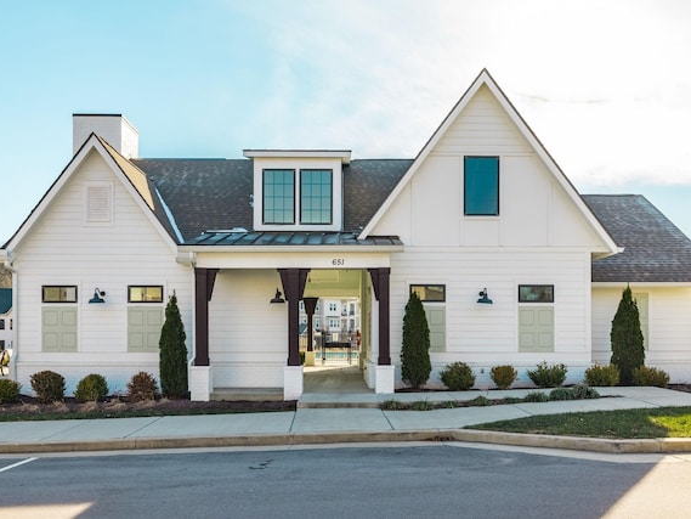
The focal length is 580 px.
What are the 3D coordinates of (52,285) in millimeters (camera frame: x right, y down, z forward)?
(-7821, 681, 15836)

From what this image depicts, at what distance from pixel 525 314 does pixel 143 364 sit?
405 inches

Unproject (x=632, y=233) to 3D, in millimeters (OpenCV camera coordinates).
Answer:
(9250, -824, 18590)

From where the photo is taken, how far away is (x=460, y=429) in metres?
10.2

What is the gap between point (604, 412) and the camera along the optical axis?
11245mm

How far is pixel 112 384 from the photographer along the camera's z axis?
1566 centimetres

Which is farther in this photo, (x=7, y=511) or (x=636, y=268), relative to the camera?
(x=636, y=268)

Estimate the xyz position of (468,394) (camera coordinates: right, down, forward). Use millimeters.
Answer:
(2963, 3256, 14024)

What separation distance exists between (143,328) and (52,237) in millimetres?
3435

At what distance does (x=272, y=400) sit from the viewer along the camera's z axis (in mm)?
14196

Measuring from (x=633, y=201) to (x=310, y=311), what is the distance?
12460 mm

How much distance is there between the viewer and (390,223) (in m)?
15.8

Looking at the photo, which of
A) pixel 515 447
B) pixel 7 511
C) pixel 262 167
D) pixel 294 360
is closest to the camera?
pixel 7 511

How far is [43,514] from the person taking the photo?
6.63m

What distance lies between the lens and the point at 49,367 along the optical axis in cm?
1567

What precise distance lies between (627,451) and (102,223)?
13497 millimetres

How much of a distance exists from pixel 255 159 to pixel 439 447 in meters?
10.4

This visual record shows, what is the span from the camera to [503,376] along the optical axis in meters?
15.0

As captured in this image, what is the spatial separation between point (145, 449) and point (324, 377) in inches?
320

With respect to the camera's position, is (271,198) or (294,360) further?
(271,198)

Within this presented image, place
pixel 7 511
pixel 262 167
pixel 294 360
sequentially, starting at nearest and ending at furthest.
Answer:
1. pixel 7 511
2. pixel 294 360
3. pixel 262 167

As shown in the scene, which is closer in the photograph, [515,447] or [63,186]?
[515,447]

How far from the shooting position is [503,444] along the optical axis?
9641 millimetres
